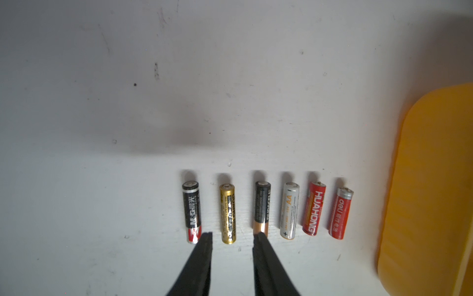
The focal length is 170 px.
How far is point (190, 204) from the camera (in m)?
0.133
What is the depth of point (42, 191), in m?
0.125
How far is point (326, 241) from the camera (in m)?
0.179
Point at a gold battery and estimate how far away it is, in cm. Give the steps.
Location: (228, 213)
Endpoints: (226, 183), (229, 244)
Span in pixels = sqrt((229 - 226)^2 + (244 - 183)^2) = 61 px
Actual span: about 5.0 cm
Depth = focal length * actual span / span in pixels = 170 * 5.0 / 61 = 13.9 cm
